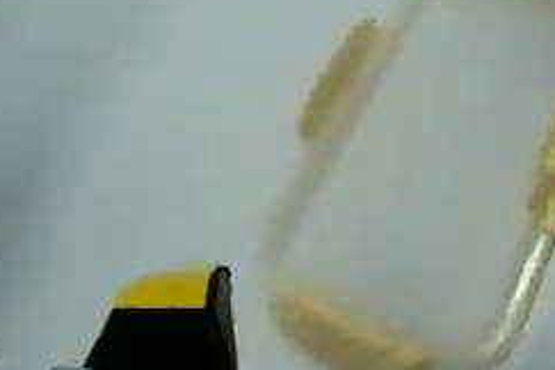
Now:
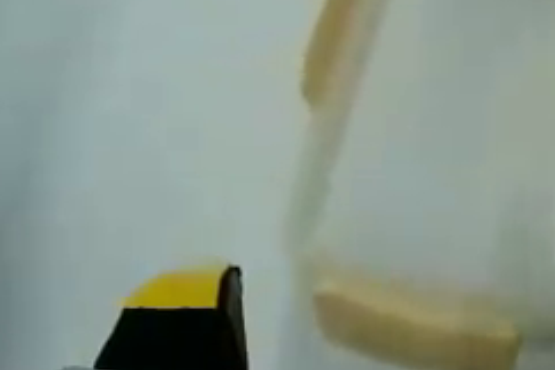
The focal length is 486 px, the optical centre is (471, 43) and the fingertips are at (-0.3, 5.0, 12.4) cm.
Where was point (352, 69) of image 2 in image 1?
[347, 119]
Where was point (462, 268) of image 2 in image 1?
[400, 298]
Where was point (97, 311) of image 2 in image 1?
[87, 301]
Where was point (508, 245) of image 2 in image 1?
[440, 288]
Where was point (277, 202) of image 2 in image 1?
[263, 217]
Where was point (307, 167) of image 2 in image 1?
[292, 193]
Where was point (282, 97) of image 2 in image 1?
[282, 130]
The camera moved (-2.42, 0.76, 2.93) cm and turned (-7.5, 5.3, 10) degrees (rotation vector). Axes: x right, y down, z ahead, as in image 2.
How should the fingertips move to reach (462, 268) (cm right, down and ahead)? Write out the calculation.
Same point in image 1: (400, 298)
Lens distortion: large, but it mostly cancels out here
Corrected for the turn = (400, 298) rotated by (7.5, -5.3, -10) degrees = (397, 236)
Disparity in x = 397 - 462 = -65 px
Pixels from centre = 397 - 471 = -74 px
Depth = (focal length × move right - pixels from centre × move ahead) / disparity = (486 × (-2.42) - (-74) × 2.93) / (-65) = (-1176.12 - (-216.82)) / (-65) = -959.3 / (-65) = 14.8 cm
Right of the camera ≈ -0.3 cm
Down from the camera ≈ 7.4 cm
From the fingertips = (right, down, depth) - fingertips = (-0.3, 7.4, 14.8) - (-0.3, 5.0, 12.4) = (0.0, 2.4, 2.4) cm
Between the fingers? no
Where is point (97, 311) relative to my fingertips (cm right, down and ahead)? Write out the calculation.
Same point in image 1: (87, 301)
Lens distortion: too large to triangulate
Estimated depth ≈ 15.5 cm
Right of the camera ≈ -18.2 cm
Down from the camera ≈ 13.1 cm
From the fingertips = (right, down, depth) - fingertips = (-18.2, 13.1, 15.5) - (-0.3, 5.0, 12.4) = (-17.9, 8.1, 3.1) cm
Between the fingers? no
